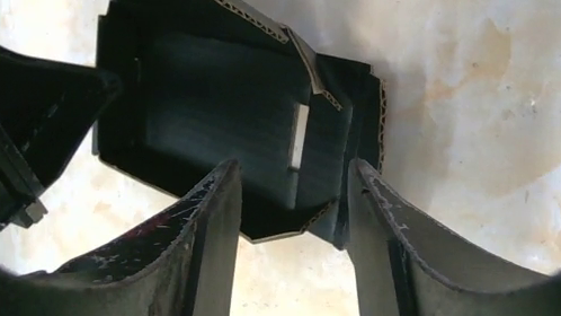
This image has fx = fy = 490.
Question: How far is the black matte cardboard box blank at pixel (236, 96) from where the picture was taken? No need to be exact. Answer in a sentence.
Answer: The estimated depth of the black matte cardboard box blank at pixel (236, 96) from the camera is 24 cm.

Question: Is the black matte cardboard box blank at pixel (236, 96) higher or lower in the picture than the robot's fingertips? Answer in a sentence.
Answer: In the picture, the black matte cardboard box blank at pixel (236, 96) appears higher than the robot's fingertips.

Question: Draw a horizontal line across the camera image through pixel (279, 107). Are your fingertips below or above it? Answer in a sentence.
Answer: The fingertips appear below pixel (279, 107) in the camera image.

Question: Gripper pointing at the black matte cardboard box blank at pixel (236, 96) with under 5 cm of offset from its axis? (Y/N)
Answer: N

